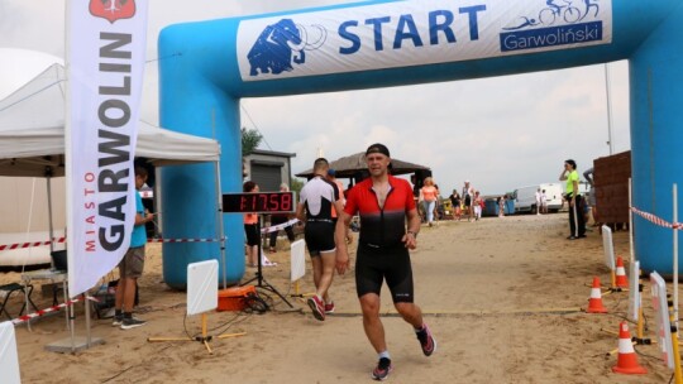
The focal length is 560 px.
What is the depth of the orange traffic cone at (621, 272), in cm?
701.2
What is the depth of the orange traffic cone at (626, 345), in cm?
412.9
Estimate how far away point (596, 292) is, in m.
5.957
